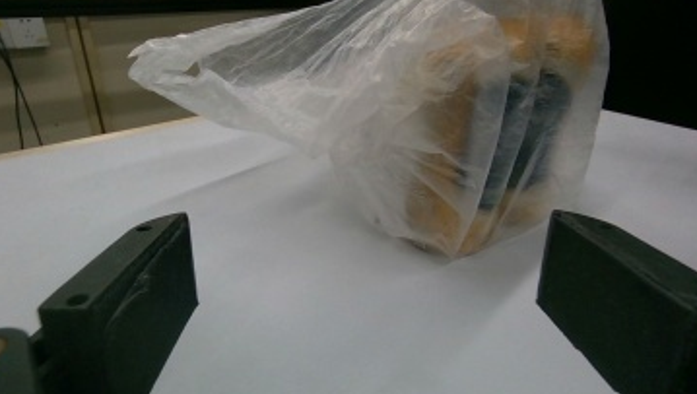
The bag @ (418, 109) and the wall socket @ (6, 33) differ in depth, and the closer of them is the bag.
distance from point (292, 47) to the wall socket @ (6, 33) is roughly 125.2 centimeters
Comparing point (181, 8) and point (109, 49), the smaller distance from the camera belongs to point (181, 8).
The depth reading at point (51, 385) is 5.7 centimeters.
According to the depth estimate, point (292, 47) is 28.0 centimeters from the camera.
